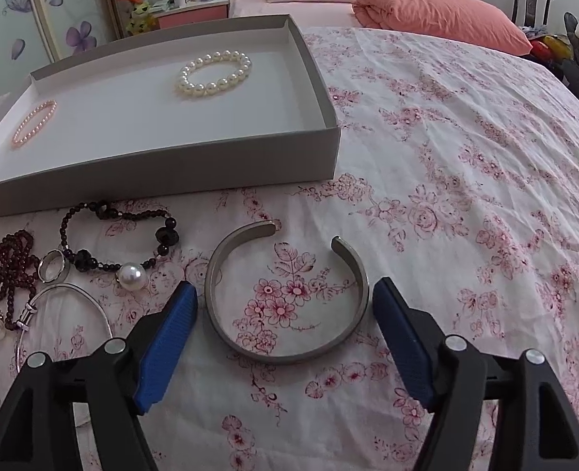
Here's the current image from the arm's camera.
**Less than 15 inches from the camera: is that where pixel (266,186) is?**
Yes

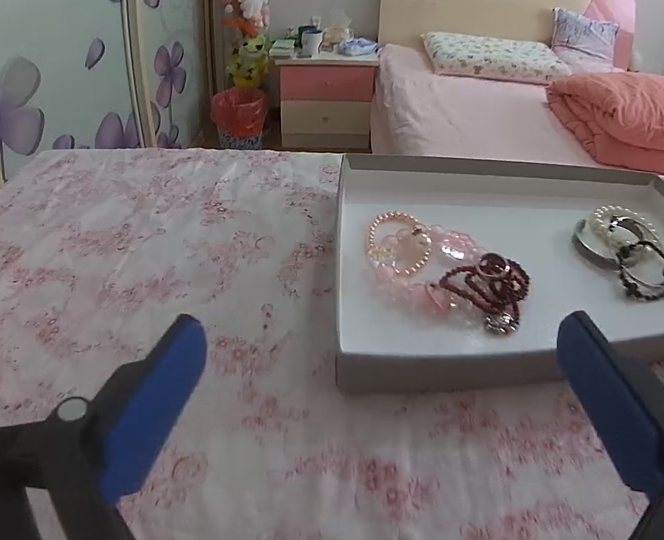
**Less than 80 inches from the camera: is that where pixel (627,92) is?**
Yes

